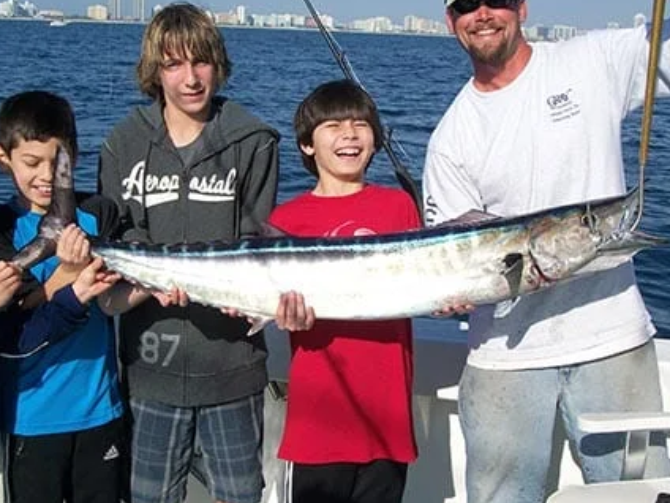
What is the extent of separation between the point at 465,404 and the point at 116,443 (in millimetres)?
1195

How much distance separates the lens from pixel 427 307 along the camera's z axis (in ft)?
10.5

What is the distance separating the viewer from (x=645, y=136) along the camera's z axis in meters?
3.14

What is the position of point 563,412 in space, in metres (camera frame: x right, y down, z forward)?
(0.76, 0.53, 3.27)

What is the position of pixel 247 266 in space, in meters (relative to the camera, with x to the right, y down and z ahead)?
(-0.29, 0.05, 3.31)

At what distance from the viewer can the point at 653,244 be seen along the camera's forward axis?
294 centimetres

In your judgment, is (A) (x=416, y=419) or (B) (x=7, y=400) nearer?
(B) (x=7, y=400)

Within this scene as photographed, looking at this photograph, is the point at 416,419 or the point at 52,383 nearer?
the point at 52,383

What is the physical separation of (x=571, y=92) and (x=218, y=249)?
127 centimetres

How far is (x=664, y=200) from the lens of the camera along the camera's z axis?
15.2 m

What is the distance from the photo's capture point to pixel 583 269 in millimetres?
3039

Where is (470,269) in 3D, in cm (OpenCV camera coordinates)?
(43, 6, 314)

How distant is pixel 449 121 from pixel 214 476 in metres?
1.49

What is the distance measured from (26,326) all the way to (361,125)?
1292 mm

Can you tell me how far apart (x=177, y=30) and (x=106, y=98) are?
24700 millimetres

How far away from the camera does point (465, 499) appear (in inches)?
154

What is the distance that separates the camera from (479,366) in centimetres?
328

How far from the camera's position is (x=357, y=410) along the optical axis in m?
3.22

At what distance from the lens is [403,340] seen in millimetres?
3372

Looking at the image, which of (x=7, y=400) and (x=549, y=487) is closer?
(x=7, y=400)

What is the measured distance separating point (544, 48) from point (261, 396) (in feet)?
5.08
